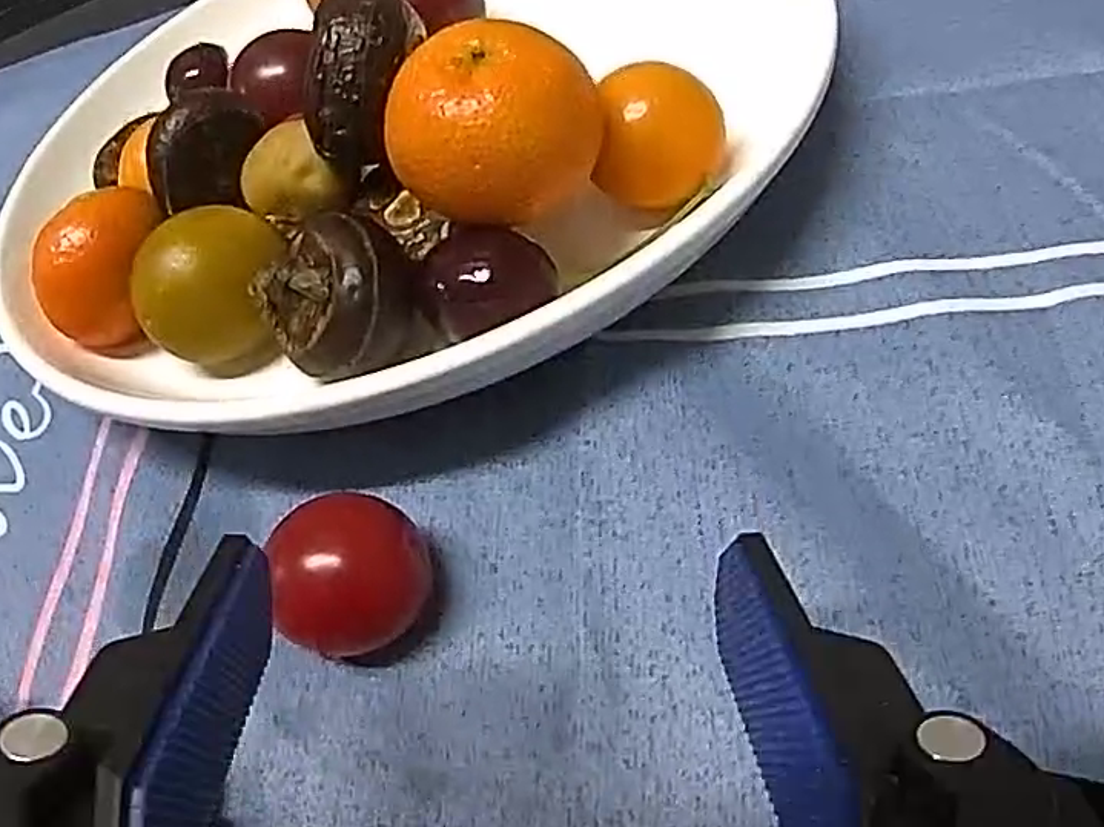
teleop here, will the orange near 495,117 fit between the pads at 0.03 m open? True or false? False
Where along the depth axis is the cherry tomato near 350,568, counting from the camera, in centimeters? The cherry tomato near 350,568 sits about 15.7 cm away.
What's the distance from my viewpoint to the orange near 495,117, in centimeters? Somewhere near 17.8 cm.
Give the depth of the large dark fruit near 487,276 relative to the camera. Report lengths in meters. 0.186 m or so.
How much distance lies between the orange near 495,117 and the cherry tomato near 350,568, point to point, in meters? Just about 0.088 m.
